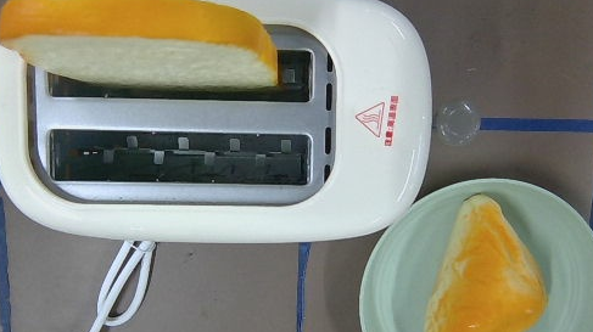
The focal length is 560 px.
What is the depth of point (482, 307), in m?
0.421
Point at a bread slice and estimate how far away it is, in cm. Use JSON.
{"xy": [488, 296], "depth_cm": 42.0}
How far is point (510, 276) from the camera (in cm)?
42.0
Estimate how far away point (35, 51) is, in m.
0.207
